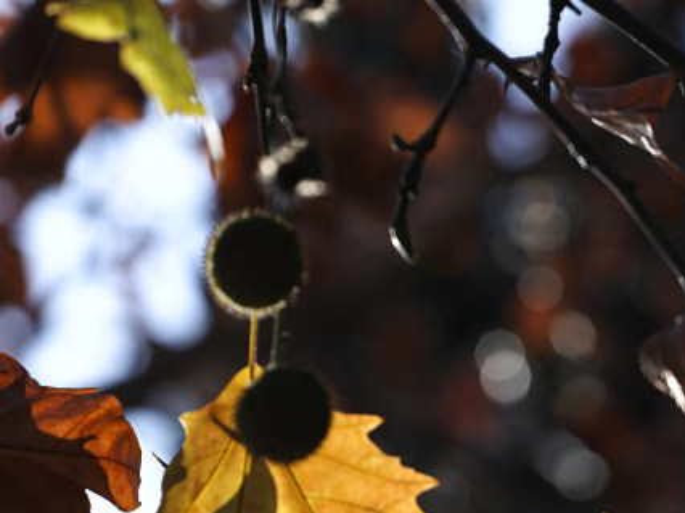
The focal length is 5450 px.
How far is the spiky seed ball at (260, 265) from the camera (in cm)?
157.6
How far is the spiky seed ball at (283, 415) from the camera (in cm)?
157.1
